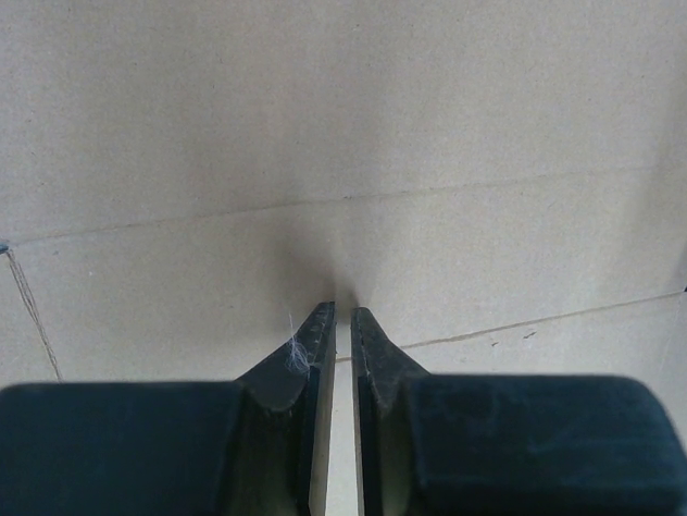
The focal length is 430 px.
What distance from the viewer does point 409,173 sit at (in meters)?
0.141

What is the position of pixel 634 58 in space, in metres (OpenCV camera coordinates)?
(0.101, -0.069, 0.146)

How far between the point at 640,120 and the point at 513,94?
0.186 ft

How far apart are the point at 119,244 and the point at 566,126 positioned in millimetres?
153

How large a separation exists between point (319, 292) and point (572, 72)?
113 millimetres

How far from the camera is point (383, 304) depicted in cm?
15.8

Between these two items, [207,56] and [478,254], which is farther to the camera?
[478,254]

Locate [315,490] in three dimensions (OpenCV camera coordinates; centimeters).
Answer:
(-0.5, 4.4, 7.9)

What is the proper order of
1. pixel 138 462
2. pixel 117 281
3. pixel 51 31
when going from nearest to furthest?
1. pixel 138 462
2. pixel 51 31
3. pixel 117 281

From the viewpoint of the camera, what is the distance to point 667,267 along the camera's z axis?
0.190 m

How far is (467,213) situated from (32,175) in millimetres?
134

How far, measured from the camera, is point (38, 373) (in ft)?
0.452

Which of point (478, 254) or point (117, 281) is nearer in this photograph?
point (117, 281)

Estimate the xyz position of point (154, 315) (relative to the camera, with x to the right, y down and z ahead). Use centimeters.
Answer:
(-6.1, 1.8, 13.7)

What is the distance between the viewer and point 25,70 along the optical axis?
0.338 ft

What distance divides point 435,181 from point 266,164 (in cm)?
5.7

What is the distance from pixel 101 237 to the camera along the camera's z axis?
12.4 centimetres

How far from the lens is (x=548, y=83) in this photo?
5.54 inches

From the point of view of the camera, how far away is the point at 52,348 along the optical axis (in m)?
0.134

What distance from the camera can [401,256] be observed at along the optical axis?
15.2 centimetres

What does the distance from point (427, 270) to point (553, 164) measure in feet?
0.195

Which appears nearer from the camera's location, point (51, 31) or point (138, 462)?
point (138, 462)

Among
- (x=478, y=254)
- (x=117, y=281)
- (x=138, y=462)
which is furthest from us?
(x=478, y=254)
